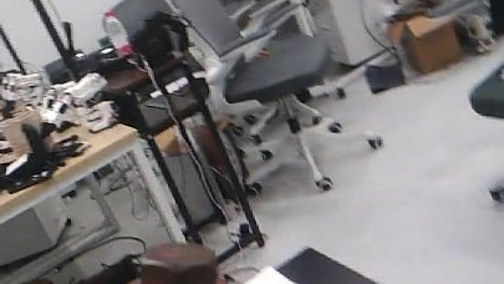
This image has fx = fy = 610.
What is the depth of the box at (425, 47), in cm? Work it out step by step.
Actual span ≈ 30.3 cm
Edges: (419, 17), (431, 72)
Span in the image = √((431 - 419)² + (72 - 17)²) = 56 px
Depth = focal length · actual span / span in the image = 610 · 30.3 / 56 = 330.1 cm
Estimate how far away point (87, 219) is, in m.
3.531
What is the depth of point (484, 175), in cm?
230.2
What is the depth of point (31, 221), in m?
3.306
